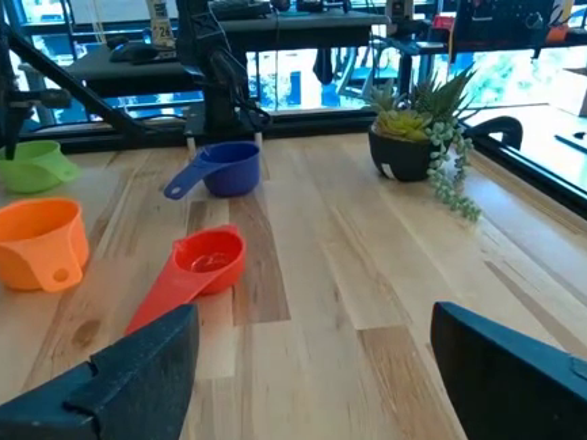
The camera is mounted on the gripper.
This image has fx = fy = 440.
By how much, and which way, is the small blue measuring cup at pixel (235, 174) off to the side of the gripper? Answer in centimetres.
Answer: 6.1 cm to the left
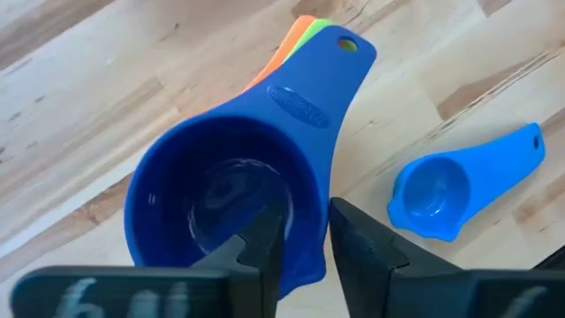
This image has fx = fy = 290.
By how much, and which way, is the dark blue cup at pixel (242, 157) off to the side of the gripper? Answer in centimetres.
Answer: 3.0 cm to the left
